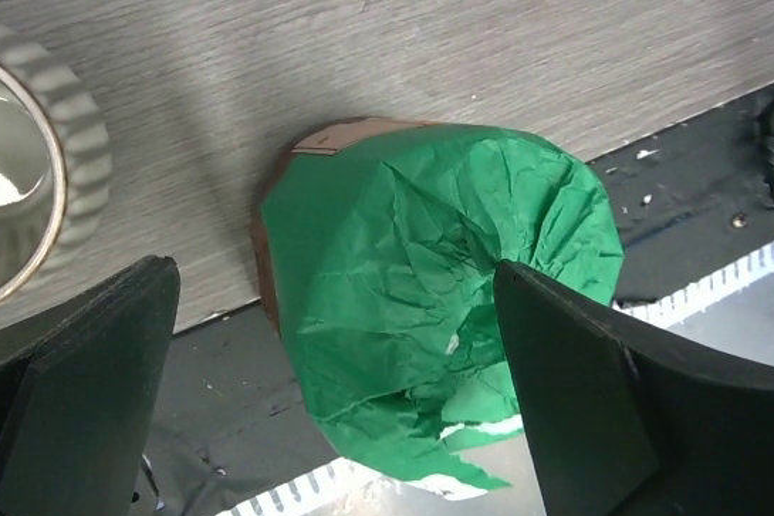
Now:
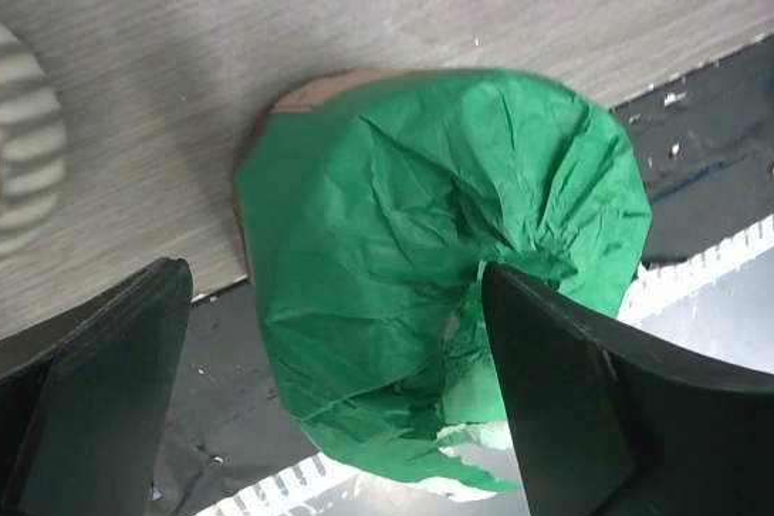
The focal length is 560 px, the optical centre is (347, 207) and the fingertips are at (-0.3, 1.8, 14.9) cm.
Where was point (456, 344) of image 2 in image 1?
[455, 360]
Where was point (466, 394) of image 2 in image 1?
[465, 401]
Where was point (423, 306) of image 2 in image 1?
[432, 325]
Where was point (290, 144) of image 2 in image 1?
[317, 181]
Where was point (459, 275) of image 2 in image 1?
[463, 300]
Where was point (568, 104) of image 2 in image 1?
[555, 159]
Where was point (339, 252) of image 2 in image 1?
[364, 275]
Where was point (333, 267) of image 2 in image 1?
[357, 288]
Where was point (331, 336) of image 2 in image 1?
[353, 346]
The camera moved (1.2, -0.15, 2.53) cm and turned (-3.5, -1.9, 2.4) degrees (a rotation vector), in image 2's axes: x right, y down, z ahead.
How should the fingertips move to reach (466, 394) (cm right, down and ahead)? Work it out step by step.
In image 1: (465, 401)
Lens distortion: small
Corrected for the turn = (465, 401) rotated by (3.5, 1.9, -2.4) degrees = (489, 359)
Disparity in y = 359 - 394 = -35 px
Pixels from centre = 359 - 207 = 152 px
Depth = (focal length * move down - pixels from centre * move ahead) / disparity = (560 * (-0.15) - 152 * 2.53) / (-35) = (-84 - 384.56) / (-35) = -468.56 / (-35) = 13.4 cm
Right of the camera = (x - centre x) * depth / focal length = (466 - 347) * 13.4 / 560 = 2.8 cm
Down from the camera = (y - centre y) * depth / focal length = (394 - 207) * 13.4 / 560 = 4.5 cm
Offset = (right, down, depth) - fingertips = (2.8, 4.5, 13.4) - (-0.3, 1.8, 14.9) = (3.1, 2.7, -1.5) cm
Would the fingertips close on that exact spot? maybe
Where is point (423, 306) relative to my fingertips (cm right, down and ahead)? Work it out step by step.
In image 1: (432, 325)
Lens distortion: small
Corrected for the turn = (432, 325) rotated by (3.5, 1.9, -2.4) degrees = (454, 286)
Disparity in x = 454 - 423 = 31 px
Pixels from centre = 454 - 347 = 107 px
Depth = (focal length * move right - pixels from centre * move ahead) / disparity = (560 * 1.2 - 107 * 2.53) / 31 = (672 - 270.71) / 31 = 401.29 / 31 = 12.9 cm
Right of the camera = (x - centre x) * depth / focal length = (423 - 347) * 12.9 / 560 = 1.8 cm
Down from the camera = (y - centre y) * depth / focal length = (306 - 207) * 12.9 / 560 = 2.3 cm
Offset = (right, down, depth) - fingertips = (1.8, 2.3, 12.9) - (-0.3, 1.8, 14.9) = (2.1, 0.5, -2.0) cm
Would the fingertips close on that exact spot? maybe
